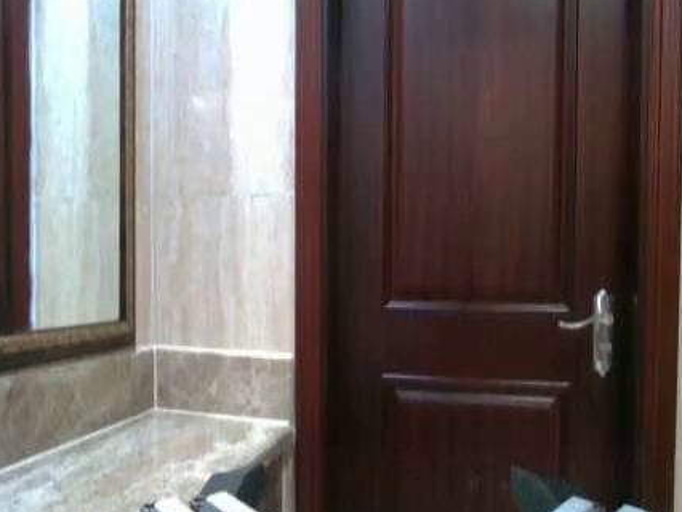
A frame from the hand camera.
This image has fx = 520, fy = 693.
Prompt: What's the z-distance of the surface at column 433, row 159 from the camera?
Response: Around 4.2 feet.

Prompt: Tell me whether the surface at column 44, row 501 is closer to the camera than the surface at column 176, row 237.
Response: Yes.

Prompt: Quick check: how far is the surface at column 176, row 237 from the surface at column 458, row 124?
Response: Around 2.4 feet.

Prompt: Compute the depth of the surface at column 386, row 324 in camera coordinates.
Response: Around 4.2 feet.

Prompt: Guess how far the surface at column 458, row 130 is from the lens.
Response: Around 4.2 feet.

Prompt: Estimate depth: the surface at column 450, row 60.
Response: Around 4.2 feet.

